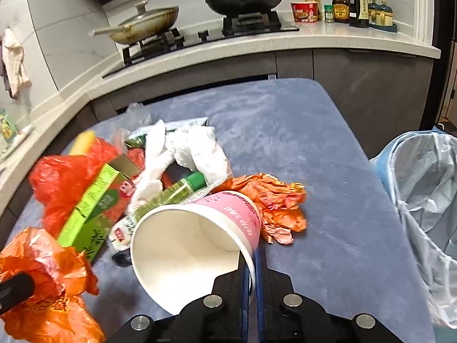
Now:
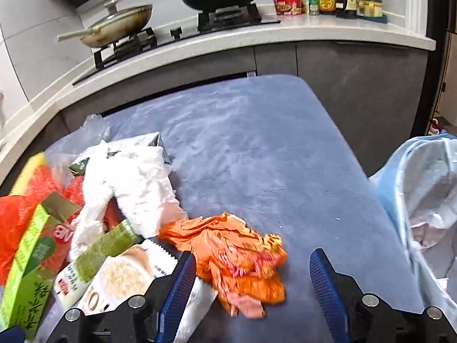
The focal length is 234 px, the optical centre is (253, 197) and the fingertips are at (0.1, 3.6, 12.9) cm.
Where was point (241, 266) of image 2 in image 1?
[276, 202]
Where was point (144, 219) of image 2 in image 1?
[217, 169]
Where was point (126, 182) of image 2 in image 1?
[197, 144]
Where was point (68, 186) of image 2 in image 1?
[127, 154]
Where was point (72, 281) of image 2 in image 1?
[130, 229]
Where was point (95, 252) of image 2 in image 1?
[155, 204]
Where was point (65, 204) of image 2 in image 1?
[130, 165]
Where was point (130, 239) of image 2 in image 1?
[188, 193]
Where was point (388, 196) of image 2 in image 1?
[383, 171]
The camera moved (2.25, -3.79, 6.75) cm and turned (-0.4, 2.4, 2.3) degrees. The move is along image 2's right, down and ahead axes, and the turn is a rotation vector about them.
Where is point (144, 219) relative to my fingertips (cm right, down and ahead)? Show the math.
Same point in image 1: (217, 169)
Lens distortion: too large to triangulate
Depth by eye ≈ 14.6 cm
Right of the camera ≈ -7.3 cm
Down from the camera ≈ 1.5 cm
Offset = (right, down, depth) - fingertips = (-7.3, 1.5, 14.6) - (0.1, 3.6, 12.9) = (-7.4, -2.1, 1.7) cm
Is that point where the fingertips would close? no
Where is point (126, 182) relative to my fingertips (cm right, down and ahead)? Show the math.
Same point in image 1: (197, 144)
Lens distortion: too large to triangulate
Depth by eye ≈ 14.4 cm
Right of the camera ≈ -8.7 cm
Down from the camera ≈ -1.1 cm
Offset = (right, down, depth) - fingertips = (-8.7, -1.1, 14.4) - (0.1, 3.6, 12.9) = (-8.8, -4.7, 1.5) cm
Is that point where the fingertips would close? no
